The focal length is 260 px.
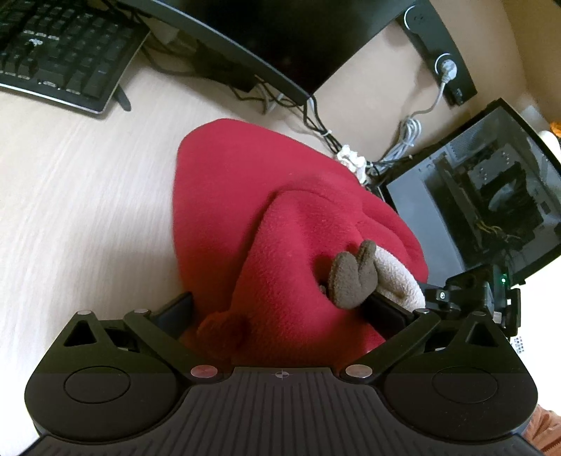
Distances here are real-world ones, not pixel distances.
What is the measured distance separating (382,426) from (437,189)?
0.61 metres

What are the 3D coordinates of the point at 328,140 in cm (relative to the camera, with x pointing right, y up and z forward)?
(9.6, 19.5, 52.0)

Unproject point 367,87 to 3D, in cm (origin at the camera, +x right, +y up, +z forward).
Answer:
(17.3, 29.6, 44.9)

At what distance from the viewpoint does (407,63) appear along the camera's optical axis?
1.298ft

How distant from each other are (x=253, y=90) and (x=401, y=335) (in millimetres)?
437

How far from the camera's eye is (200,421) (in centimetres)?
4.1

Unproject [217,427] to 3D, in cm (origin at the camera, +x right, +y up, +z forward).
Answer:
(-1.4, -4.1, 4.0)

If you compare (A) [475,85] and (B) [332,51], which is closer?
(B) [332,51]

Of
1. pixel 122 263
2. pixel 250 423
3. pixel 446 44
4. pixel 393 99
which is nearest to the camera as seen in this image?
pixel 250 423

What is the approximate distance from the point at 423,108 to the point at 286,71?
1.409ft

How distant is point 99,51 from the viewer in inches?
5.72

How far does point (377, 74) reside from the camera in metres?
0.42

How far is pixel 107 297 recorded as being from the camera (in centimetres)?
14.2

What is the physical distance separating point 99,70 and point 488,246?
0.66 meters

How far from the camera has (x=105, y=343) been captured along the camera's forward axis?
6.1 centimetres

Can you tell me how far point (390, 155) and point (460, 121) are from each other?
227mm

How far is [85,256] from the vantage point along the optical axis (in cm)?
14.0

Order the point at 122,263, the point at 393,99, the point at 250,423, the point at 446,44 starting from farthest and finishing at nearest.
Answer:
the point at 393,99 > the point at 446,44 > the point at 122,263 > the point at 250,423

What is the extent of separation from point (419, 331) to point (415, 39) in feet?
1.73

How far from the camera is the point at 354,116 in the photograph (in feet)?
1.67

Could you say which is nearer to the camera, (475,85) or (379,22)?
(379,22)

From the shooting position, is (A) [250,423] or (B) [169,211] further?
(B) [169,211]

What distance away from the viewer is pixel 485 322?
7.1 centimetres
